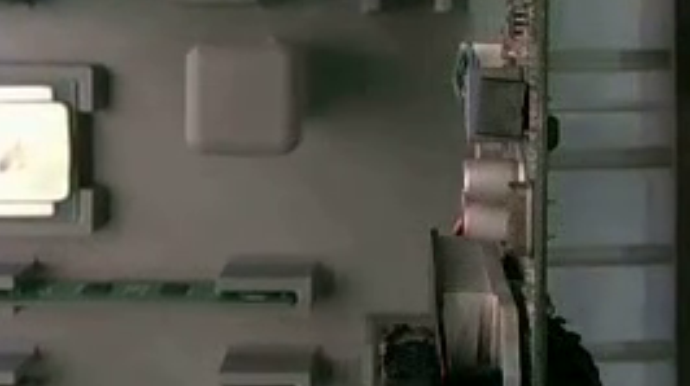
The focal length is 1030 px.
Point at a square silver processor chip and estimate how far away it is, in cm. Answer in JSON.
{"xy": [11, 130], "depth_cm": 38.3}
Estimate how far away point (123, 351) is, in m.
0.401
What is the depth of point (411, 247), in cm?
40.8
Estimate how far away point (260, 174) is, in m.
0.405
